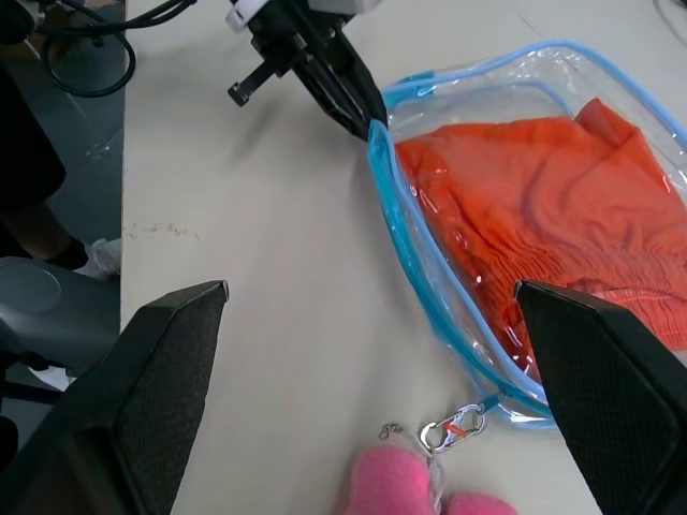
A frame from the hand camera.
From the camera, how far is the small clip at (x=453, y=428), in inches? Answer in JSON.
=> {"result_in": 8}
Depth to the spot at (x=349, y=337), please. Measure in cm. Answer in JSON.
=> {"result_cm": 24}
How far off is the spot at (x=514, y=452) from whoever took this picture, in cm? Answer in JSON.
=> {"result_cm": 20}
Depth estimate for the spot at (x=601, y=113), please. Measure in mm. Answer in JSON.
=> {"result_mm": 314}
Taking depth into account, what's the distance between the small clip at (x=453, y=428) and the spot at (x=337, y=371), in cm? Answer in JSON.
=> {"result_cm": 7}
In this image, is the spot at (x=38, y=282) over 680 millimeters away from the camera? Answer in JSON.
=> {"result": false}
